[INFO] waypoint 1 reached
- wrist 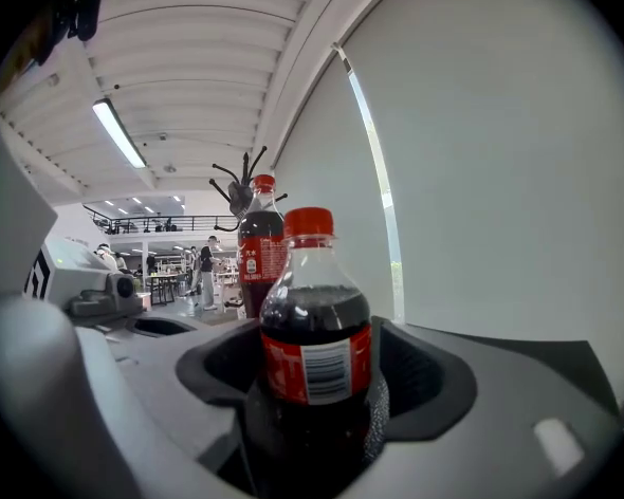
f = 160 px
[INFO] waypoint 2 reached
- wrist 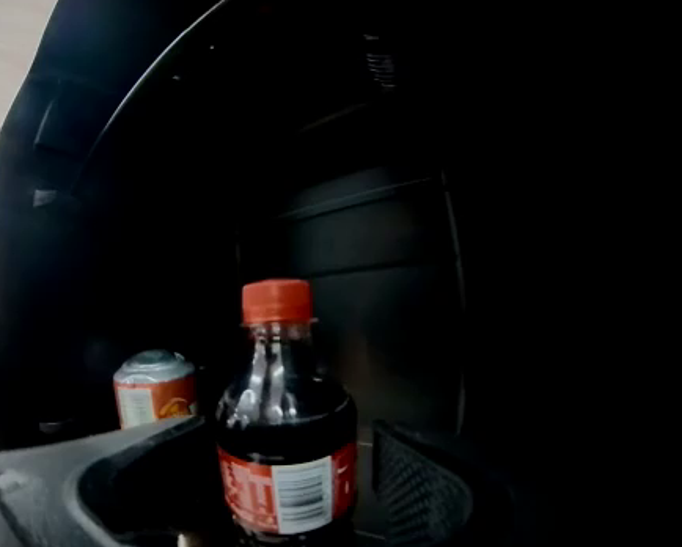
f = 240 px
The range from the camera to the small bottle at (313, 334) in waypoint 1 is 59 millimetres.
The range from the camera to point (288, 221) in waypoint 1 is 84 millimetres.
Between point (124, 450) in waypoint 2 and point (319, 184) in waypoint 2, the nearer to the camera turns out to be point (124, 450) in waypoint 2.
